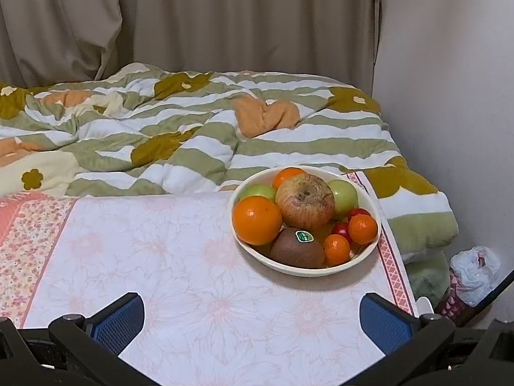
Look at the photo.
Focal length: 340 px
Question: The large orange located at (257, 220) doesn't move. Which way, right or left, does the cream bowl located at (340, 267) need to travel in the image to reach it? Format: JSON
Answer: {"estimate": "left"}

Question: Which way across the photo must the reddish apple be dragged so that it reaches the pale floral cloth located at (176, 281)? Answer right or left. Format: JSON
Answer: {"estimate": "left"}

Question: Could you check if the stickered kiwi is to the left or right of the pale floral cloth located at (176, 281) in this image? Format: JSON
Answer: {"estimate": "right"}

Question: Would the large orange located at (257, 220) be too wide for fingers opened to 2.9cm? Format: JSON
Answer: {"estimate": true}

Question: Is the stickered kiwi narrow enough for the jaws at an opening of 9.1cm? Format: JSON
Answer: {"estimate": true}

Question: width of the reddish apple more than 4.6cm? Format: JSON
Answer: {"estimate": true}

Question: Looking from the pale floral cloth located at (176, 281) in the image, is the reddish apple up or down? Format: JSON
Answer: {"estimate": "up"}

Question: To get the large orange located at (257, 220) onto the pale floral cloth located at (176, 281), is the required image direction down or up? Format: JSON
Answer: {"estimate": "down"}

